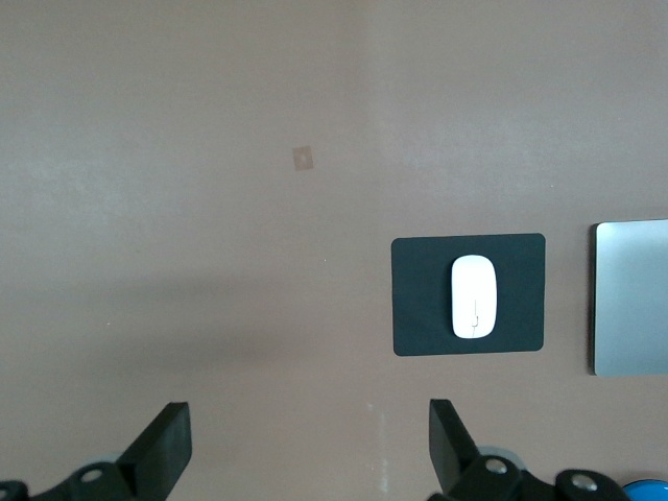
### To pick up the white mouse, how wide is it across?
5.8 cm

